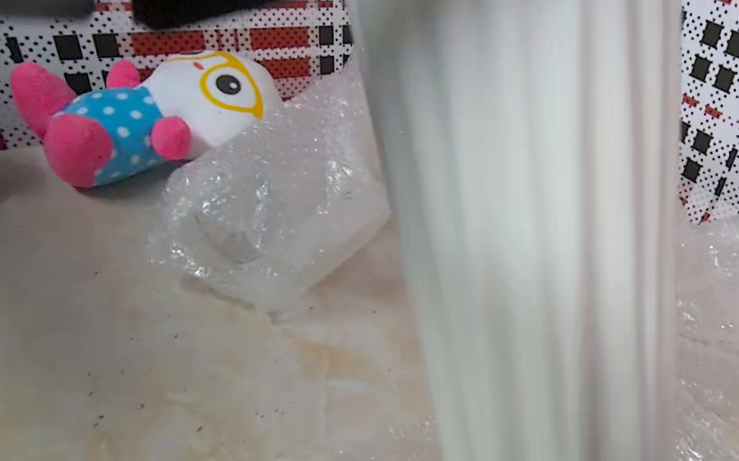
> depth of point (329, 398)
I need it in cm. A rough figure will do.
37 cm
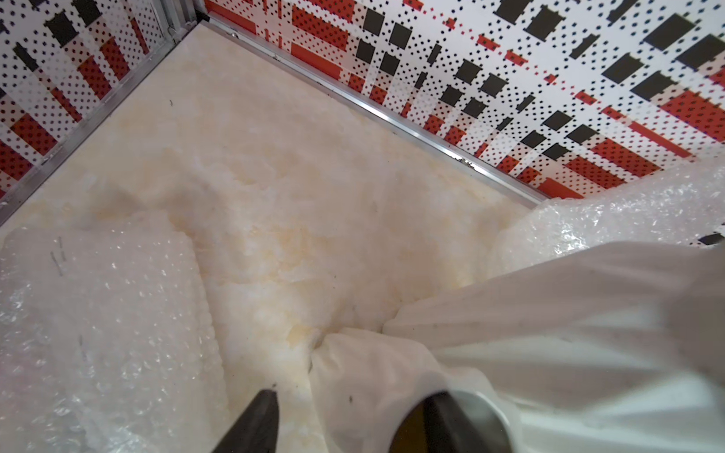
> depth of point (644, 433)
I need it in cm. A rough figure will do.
8 cm
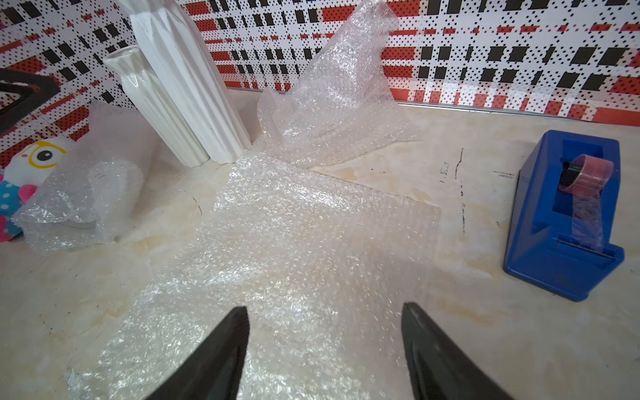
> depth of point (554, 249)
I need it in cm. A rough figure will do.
19 cm
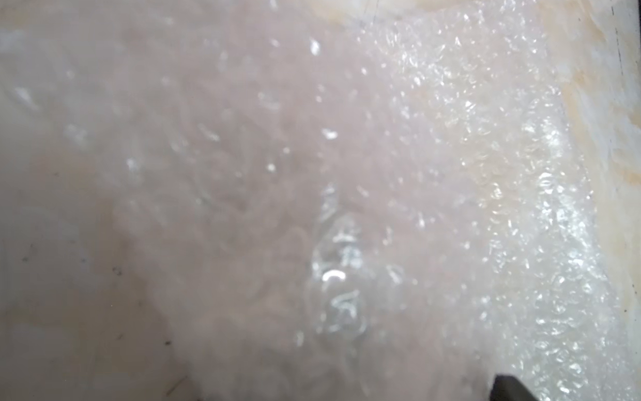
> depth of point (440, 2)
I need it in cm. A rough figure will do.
17 cm
